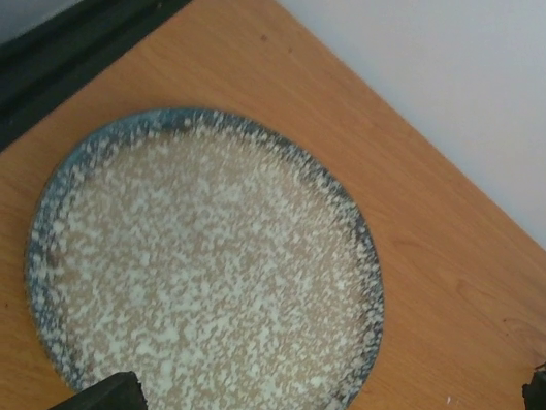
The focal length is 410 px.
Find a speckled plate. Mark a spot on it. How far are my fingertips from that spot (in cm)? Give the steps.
Where the fingertips would meet: at (331, 397), depth: about 9.5 cm
Speckled plate: at (201, 260), depth: about 29.8 cm
Forward = object depth - fingertip depth = 29.8 - 9.5 = 20.3 cm
Right of the fingertips: about -9.3 cm
Down from the fingertips: about -2.6 cm
Straight-line distance = sqrt(forward^2 + right^2 + down^2) = sqrt(20.3^2 + (-9.3)^2 + (-2.6)^2) = 22.5 cm
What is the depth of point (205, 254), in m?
0.302
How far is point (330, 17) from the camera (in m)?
0.498
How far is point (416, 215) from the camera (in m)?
0.495
